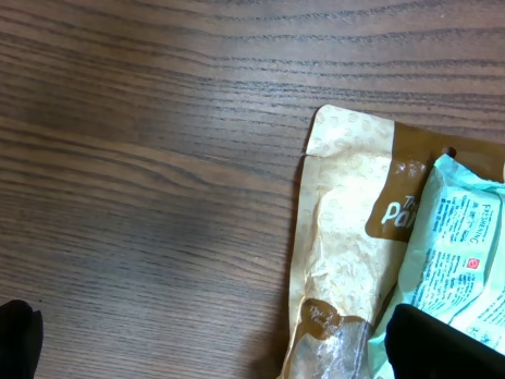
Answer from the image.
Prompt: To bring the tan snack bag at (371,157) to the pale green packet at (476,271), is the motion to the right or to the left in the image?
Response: Right.

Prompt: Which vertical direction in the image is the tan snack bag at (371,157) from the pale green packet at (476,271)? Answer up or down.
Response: Up.

